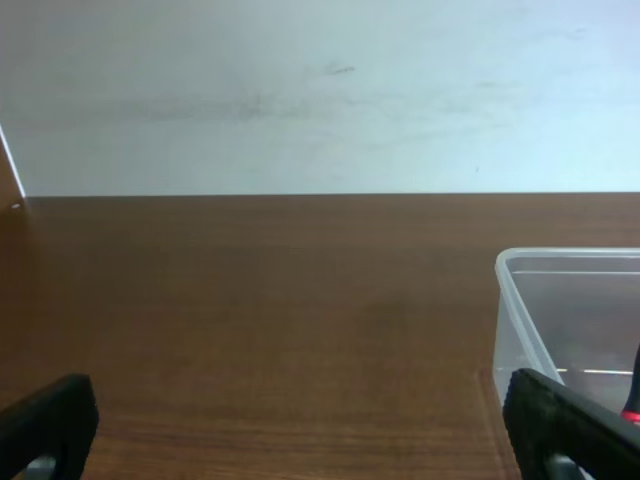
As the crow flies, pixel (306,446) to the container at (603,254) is 22.8 centimeters.
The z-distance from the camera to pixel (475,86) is 54.7 centimeters.
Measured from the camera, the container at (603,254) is 28.3 centimeters away.
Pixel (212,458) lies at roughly 27.4 centimeters from the camera.
